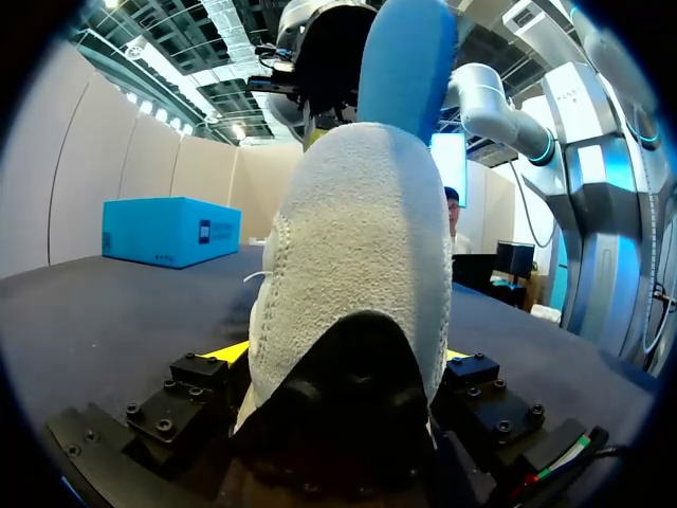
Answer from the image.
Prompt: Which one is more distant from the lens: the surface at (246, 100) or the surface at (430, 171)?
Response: the surface at (246, 100)

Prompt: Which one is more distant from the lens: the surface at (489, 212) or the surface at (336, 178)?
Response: the surface at (489, 212)

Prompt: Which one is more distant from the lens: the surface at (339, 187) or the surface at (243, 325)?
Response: the surface at (243, 325)

